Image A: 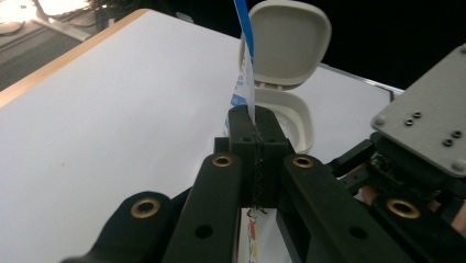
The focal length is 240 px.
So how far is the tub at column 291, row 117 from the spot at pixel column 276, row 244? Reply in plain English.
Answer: Between the tub at column 291, row 117 and the spot at pixel column 276, row 244, the distance is 13.3 centimetres.
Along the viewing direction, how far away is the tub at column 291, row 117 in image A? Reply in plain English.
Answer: The camera sees the tub at column 291, row 117 in image A at a depth of 24.4 centimetres.
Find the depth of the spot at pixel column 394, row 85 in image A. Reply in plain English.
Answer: The spot at pixel column 394, row 85 in image A appears at a camera distance of 136.1 centimetres.
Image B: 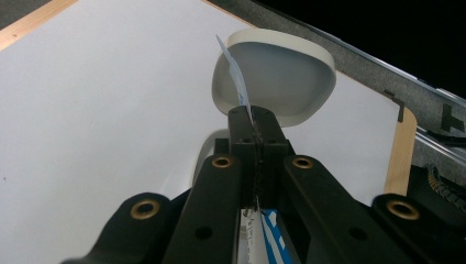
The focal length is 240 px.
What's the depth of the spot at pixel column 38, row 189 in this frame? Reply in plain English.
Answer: The photo places the spot at pixel column 38, row 189 at a depth of 23.5 centimetres.
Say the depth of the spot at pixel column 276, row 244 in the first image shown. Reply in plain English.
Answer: The photo places the spot at pixel column 276, row 244 in the first image shown at a depth of 24.7 centimetres.
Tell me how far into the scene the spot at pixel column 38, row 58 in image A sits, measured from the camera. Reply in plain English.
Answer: The distance between the lens and the spot at pixel column 38, row 58 in image A is 127.0 centimetres.
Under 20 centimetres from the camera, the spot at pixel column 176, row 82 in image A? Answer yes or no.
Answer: no
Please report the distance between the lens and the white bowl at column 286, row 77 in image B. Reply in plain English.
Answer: The camera sees the white bowl at column 286, row 77 in image B at a depth of 15.2 centimetres.
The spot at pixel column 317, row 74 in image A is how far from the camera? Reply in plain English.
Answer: The estimated depth of the spot at pixel column 317, row 74 in image A from the camera is 43.6 centimetres.
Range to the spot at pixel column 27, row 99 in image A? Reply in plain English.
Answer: From the lens, the spot at pixel column 27, row 99 in image A is about 32.4 centimetres away.
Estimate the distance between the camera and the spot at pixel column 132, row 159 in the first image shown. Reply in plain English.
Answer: The camera sees the spot at pixel column 132, row 159 in the first image shown at a depth of 28.7 centimetres.
